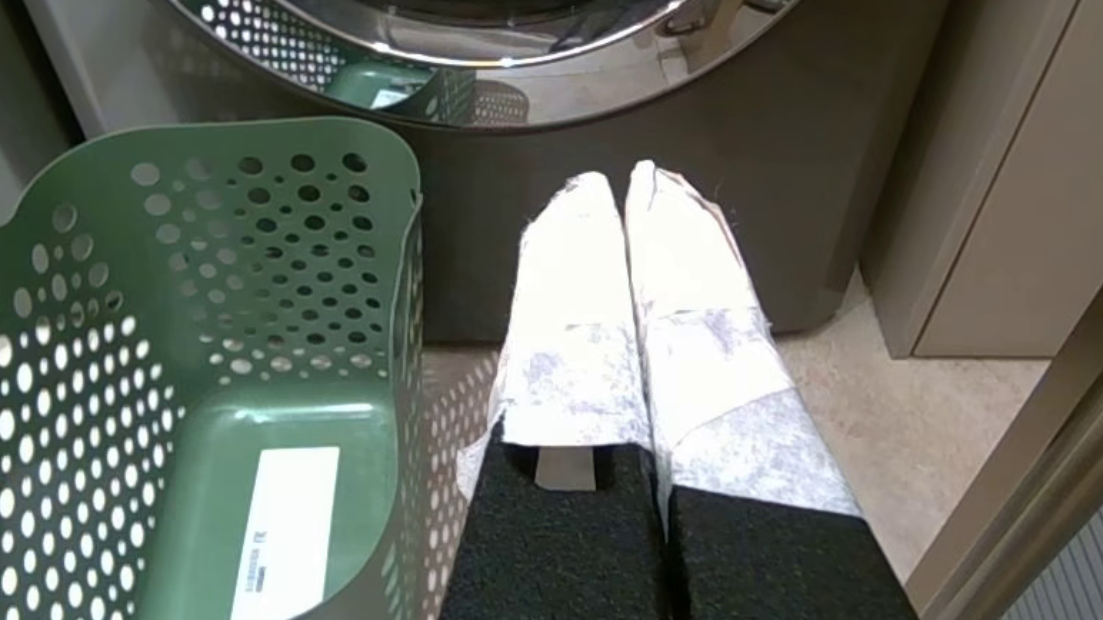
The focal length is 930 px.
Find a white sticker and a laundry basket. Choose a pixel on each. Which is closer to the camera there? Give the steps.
White sticker: pixel (296, 472), depth ≈ 81.3 cm
Laundry basket: pixel (137, 550), depth ≈ 72.1 cm
Compare the depths: 72.1 < 81.3
Answer: laundry basket
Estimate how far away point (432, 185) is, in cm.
76.0
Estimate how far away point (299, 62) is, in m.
0.652
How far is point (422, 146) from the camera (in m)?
0.727
